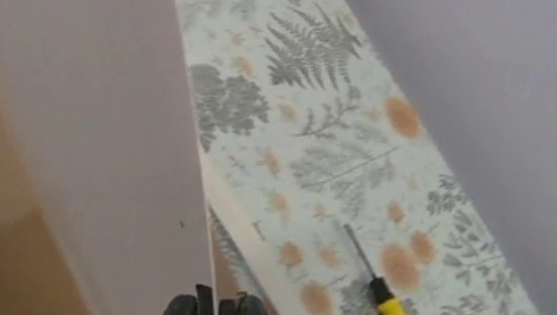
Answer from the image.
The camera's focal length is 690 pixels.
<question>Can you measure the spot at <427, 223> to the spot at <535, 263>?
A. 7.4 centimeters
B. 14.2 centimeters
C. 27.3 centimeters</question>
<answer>B</answer>
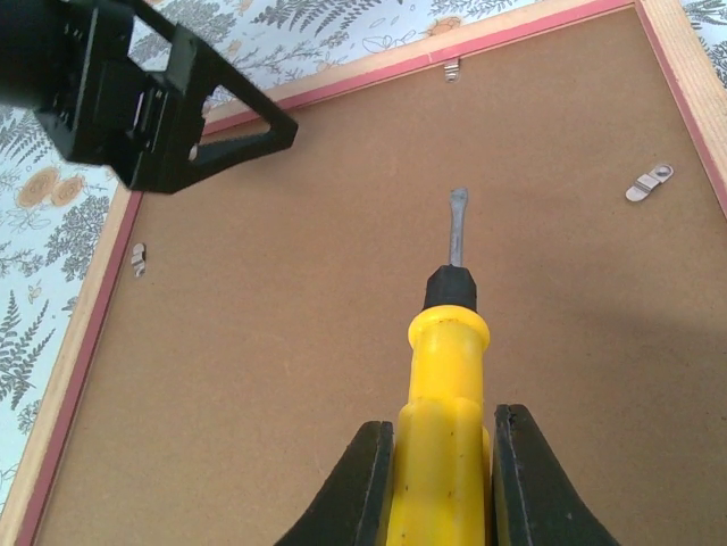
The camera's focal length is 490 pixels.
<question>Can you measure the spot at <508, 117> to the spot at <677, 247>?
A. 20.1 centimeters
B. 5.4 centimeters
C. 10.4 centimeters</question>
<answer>C</answer>
